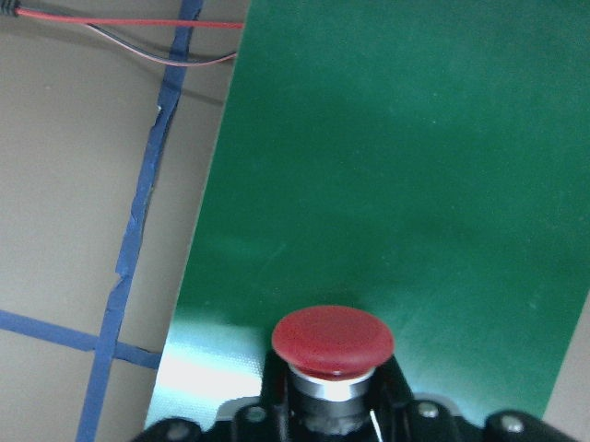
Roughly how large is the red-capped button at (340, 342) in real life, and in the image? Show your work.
Actual size ≈ 3.9 cm
Endpoints: (272, 342), (393, 342)
Size in the image = 393 − 272 = 121 px
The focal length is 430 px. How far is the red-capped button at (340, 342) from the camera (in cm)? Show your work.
Depth = focal length × actual size / size in the image = 430 × 3.9 / 121 = 13.9 cm
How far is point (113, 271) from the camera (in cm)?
22.7
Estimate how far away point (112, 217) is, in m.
0.22
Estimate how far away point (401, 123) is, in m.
0.15
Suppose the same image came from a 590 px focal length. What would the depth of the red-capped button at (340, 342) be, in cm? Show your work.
Depth = focal length × actual size / size in the image = 590 × 3.9 / 121 = 19.0 cm
